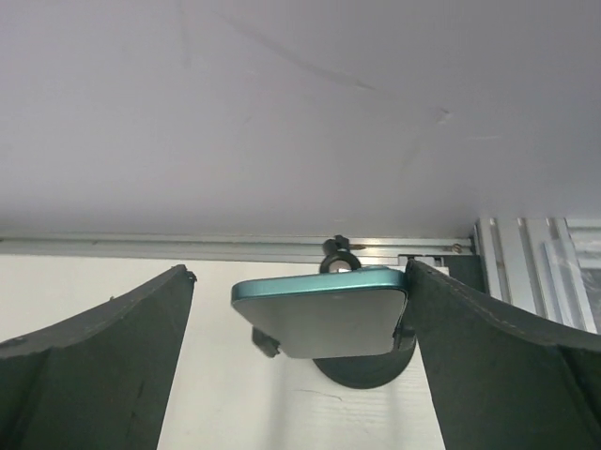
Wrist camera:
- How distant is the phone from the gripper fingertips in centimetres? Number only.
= 2.6
